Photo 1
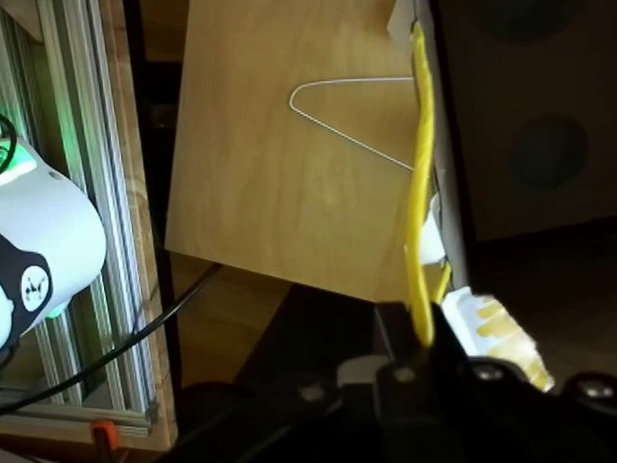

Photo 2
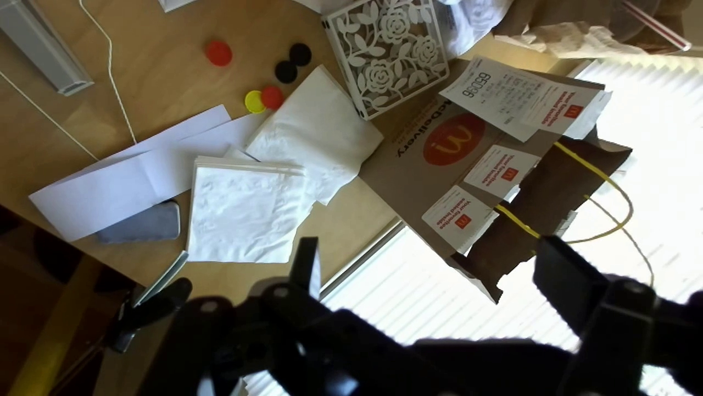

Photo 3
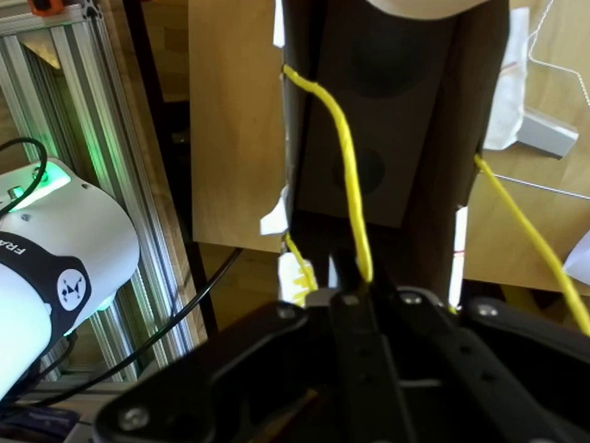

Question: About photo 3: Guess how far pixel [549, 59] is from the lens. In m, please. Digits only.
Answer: 0.474

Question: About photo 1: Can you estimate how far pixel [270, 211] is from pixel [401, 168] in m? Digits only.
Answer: 0.148

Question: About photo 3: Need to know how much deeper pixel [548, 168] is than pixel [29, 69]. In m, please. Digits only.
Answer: 0.073

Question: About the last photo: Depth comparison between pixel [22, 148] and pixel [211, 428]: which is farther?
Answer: pixel [22, 148]

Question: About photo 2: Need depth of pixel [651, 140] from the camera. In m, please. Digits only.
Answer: 0.651

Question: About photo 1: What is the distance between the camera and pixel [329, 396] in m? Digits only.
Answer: 0.118

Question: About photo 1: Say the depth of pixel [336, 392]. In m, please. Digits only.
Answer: 0.121

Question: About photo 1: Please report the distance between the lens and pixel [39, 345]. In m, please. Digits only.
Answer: 0.712

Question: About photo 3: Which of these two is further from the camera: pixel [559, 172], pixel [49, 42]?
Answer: pixel [559, 172]

